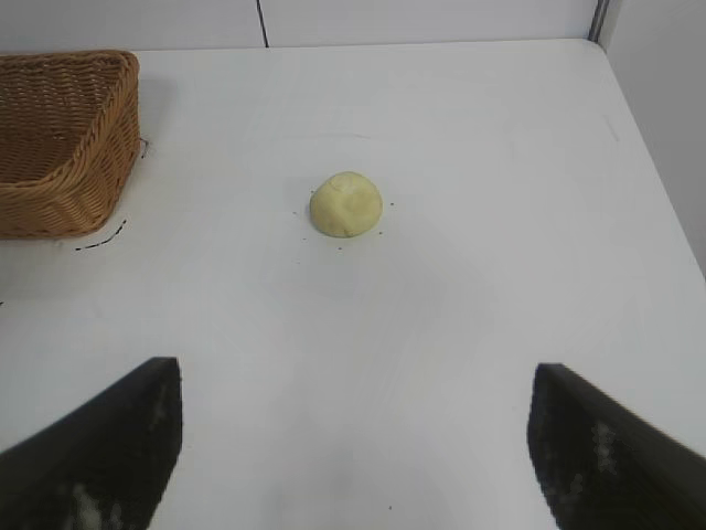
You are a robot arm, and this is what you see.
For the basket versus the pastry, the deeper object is the basket.
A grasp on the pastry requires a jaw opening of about 0.06 m.
